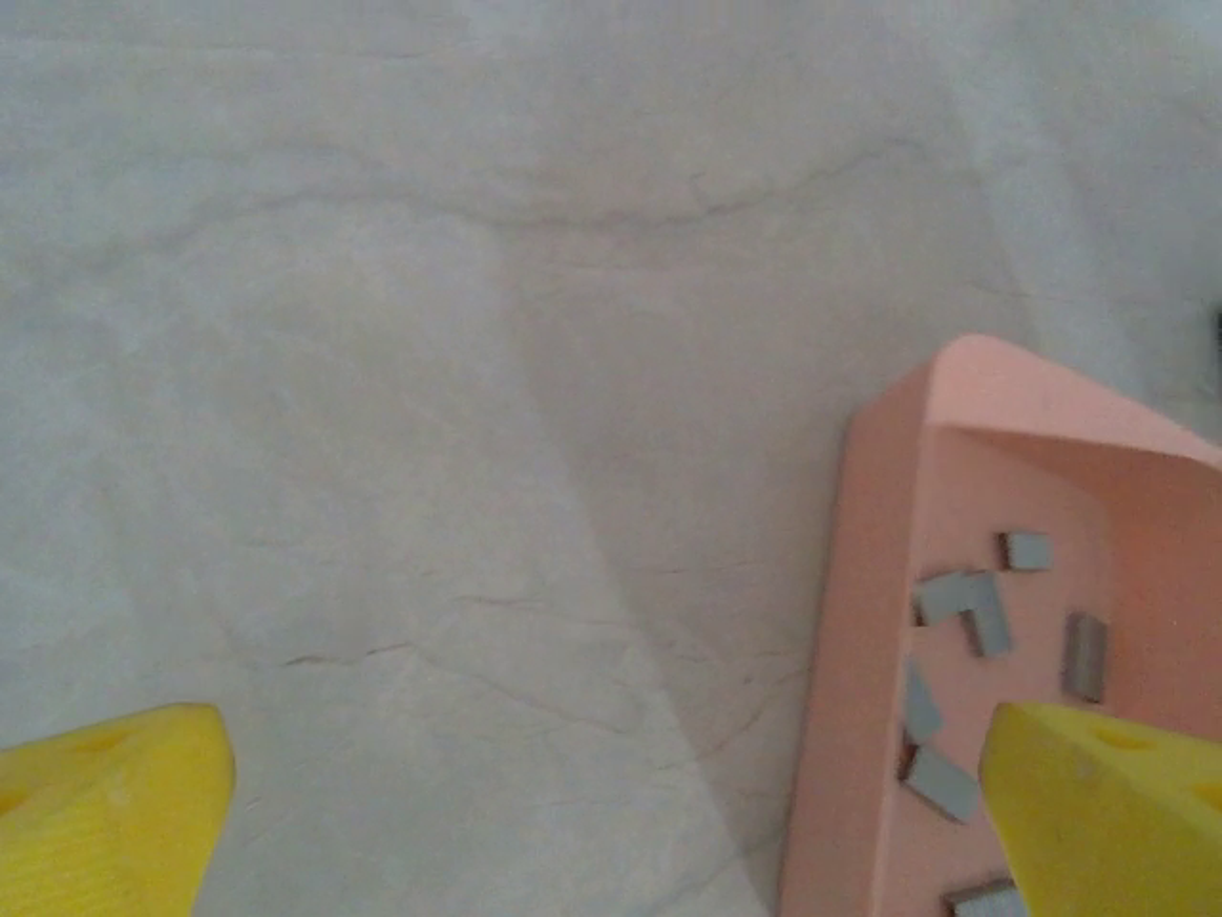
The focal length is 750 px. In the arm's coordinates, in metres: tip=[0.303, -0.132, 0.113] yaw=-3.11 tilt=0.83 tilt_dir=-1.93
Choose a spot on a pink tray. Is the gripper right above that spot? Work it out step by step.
Pink tray: at (995, 440)
Going straight down, the gripper lands at: (450, 720)
Gap right in the picture ≈ 0.177 m
Gap up in the picture ≈ 0.086 m
Picture right, in the arm's axes = (cos(yaw), sin(yaw)) = (cos(-3.11), sin(-3.11)) = (-1.000, -0.032)
Picture up, in the arm's axes = (-sin(yaw), cos(yaw)) = (0.032, -1.000)
Move = gap right × picture right + gap up × picture up = 0.177 × (-1.000, -0.032) + 0.086 × (0.032, -1.000) = (-0.174, -0.092) m
Target = tip + move = (0.303, -0.132) + (-0.174, -0.092) = (0.129, -0.224) m
Distance to move = √((-0.174)² + (-0.092)²) = 0.197 m
Lined up (within 0.02 m)? 0.197 ≥ 0.02, so no
